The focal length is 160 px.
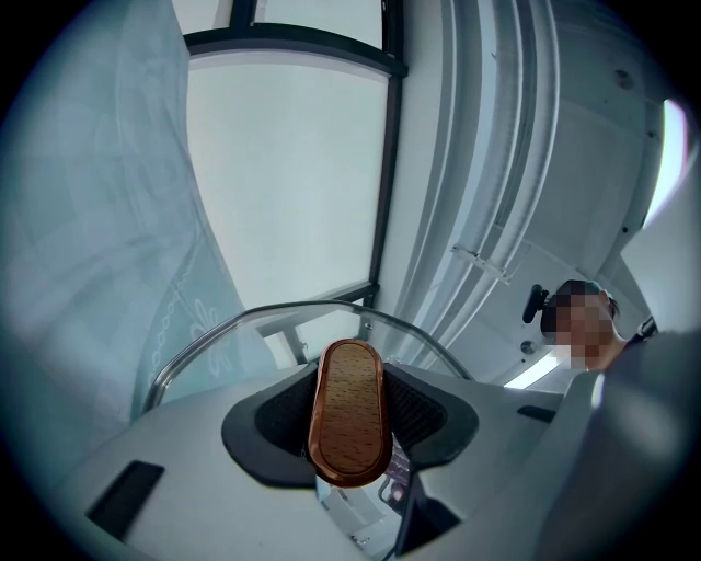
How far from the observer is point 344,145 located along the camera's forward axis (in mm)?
792

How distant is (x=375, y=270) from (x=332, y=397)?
1424 mm

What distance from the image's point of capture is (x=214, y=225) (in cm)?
67.1

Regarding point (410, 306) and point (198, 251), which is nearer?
point (198, 251)

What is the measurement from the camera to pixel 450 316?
1.219 metres

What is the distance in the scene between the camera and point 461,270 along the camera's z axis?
1.017 m

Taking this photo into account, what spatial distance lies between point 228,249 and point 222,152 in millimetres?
487

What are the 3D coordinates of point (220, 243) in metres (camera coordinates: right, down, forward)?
(-0.687, -0.209, 0.737)

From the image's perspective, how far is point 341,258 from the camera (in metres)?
1.260

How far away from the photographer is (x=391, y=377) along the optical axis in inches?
3.36

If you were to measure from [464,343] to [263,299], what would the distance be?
2859 millimetres

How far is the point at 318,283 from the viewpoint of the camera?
1272 millimetres

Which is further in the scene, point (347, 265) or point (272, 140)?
point (347, 265)

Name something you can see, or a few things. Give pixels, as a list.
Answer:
- glass pot lid (273,320)

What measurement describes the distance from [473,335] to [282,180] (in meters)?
2.941

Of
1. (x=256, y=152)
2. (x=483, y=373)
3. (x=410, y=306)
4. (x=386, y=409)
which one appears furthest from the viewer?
(x=483, y=373)

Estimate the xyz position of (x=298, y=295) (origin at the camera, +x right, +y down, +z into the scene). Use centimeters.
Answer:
(-39.3, 9.3, 122.4)

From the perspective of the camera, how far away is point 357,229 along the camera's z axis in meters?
1.188
